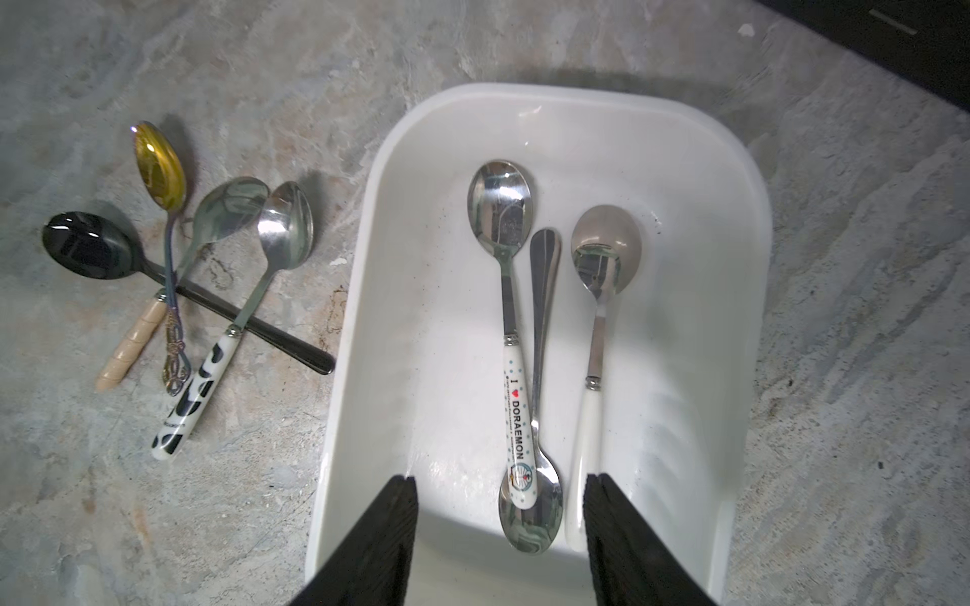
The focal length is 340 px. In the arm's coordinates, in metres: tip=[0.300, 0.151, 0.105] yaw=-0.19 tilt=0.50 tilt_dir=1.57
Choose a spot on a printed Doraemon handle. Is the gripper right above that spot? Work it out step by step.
Printed Doraemon handle: at (513, 377)
Spot straight below the gripper: (510, 400)
Error right in the image ≈ 0.001 m
Error up in the image ≈ 0.011 m
Image right, in the arm's axes = (cos(yaw), sin(yaw)) = (cos(-0.19), sin(-0.19)) = (0.982, -0.189)
Image up, in the arm's axes = (-sin(yaw), cos(yaw)) = (0.189, 0.982)
Move = error right · image right + error up · image up = 0.001 · (0.982, -0.189) + 0.011 · (0.189, 0.982) = (0.003, 0.011) m
Goal = tip + move = (0.300, 0.151) + (0.003, 0.011) = (0.303, 0.162) m
Length of the move = √(0.003² + 0.011²) = 0.011 m
Lined up (within 0.02 m)? 0.011 < 0.02, so yes
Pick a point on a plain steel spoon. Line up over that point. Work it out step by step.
Plain steel spoon: at (543, 314)
Spot straight below the gripper: (510, 400)
Error right in the image ≈ 0.018 m
Error up in the image ≈ 0.045 m
Image right, in the arm's axes = (cos(yaw), sin(yaw)) = (cos(-0.19), sin(-0.19)) = (0.982, -0.189)
Image up, in the arm's axes = (-sin(yaw), cos(yaw)) = (0.189, 0.982)
Move = error right · image right + error up · image up = 0.018 · (0.982, -0.189) + 0.045 · (0.189, 0.982) = (0.026, 0.041) m
Goal = tip + move = (0.300, 0.151) + (0.026, 0.041) = (0.326, 0.192) m
Length of the move = √(0.026² + 0.041²) = 0.049 m
Lined up already (within 0.02 m)? 0.049 ≥ 0.02, so no
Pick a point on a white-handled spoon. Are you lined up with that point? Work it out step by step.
White-handled spoon: at (595, 367)
Spot straight below the gripper: (510, 400)
Error right in the image ≈ 0.046 m
Error up in the image ≈ 0.018 m
Image right, in the arm's axes = (cos(yaw), sin(yaw)) = (cos(-0.19), sin(-0.19)) = (0.982, -0.189)
Image up, in the arm's axes = (-sin(yaw), cos(yaw)) = (0.189, 0.982)
Move = error right · image right + error up · image up = 0.046 · (0.982, -0.189) + 0.018 · (0.189, 0.982) = (0.049, 0.009) m
Goal = tip + move = (0.300, 0.151) + (0.049, 0.009) = (0.349, 0.160) m
Length of the move = √(0.049² + 0.009²) = 0.050 m
Lined up (within 0.02 m)? 0.050 ≥ 0.02, so no
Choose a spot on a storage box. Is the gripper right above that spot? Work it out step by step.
Storage box: at (399, 314)
Spot straight below the gripper: (510, 400)
Error right in the image ≈ -0.063 m
Error up in the image ≈ 0.045 m
Image right, in the arm's axes = (cos(yaw), sin(yaw)) = (cos(-0.19), sin(-0.19)) = (0.982, -0.189)
Image up, in the arm's axes = (-sin(yaw), cos(yaw)) = (0.189, 0.982)
Move = error right · image right + error up · image up = -0.063 · (0.982, -0.189) + 0.045 · (0.189, 0.982) = (-0.053, 0.056) m
Goal = tip + move = (0.300, 0.151) + (-0.053, 0.056) = (0.247, 0.207) m
Length of the move = √((-0.053)² + 0.056²) = 0.077 m
Lined up (within 0.02 m)? 0.077 ≥ 0.02, so no
